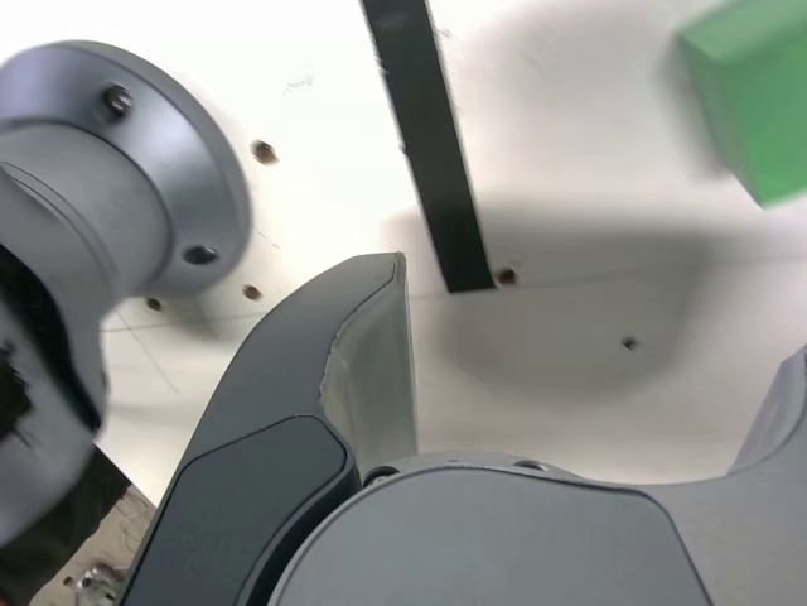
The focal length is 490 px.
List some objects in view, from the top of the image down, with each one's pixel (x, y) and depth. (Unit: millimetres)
black tape strip: [402, 32], 149 mm
green block: [747, 59], 103 mm

